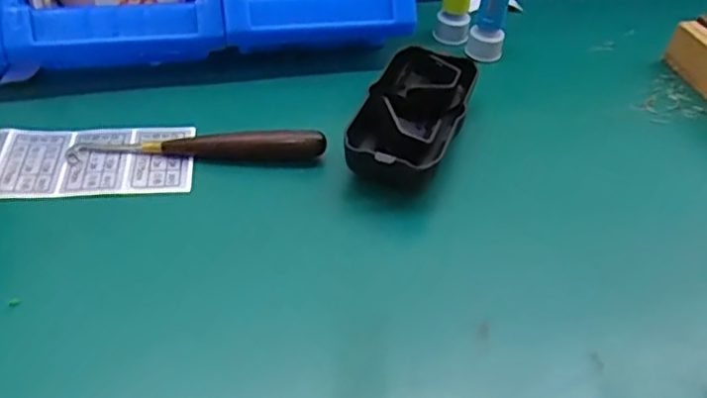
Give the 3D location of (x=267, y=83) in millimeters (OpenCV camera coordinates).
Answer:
(-56, -75, 411)

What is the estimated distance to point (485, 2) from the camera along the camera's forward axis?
16.74 inches

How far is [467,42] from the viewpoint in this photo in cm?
44.8

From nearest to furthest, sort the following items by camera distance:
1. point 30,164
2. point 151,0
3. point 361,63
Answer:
point 30,164 < point 151,0 < point 361,63

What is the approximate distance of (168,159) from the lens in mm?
340

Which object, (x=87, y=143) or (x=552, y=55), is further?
(x=552, y=55)

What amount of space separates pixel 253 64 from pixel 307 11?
0.185ft

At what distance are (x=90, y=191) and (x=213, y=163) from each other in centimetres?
6.3

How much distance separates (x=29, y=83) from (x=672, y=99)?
0.41m

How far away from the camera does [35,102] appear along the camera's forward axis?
0.38 meters

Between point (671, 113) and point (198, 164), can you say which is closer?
point (198, 164)

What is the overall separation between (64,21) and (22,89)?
50 millimetres

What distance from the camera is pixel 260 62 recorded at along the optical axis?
433 mm

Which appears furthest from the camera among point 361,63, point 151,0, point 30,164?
point 361,63

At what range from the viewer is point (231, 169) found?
342mm

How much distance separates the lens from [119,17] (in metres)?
0.39

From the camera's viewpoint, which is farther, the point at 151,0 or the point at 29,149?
the point at 151,0

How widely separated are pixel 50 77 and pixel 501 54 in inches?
11.87

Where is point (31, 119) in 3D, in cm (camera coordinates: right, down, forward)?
(-18.6, -4.6, 36.4)

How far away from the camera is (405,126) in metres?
0.37

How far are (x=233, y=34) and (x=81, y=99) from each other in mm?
100

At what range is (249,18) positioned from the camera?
15.20 inches

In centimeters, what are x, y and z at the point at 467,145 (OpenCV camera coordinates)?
(8.3, -3.9, 45.6)
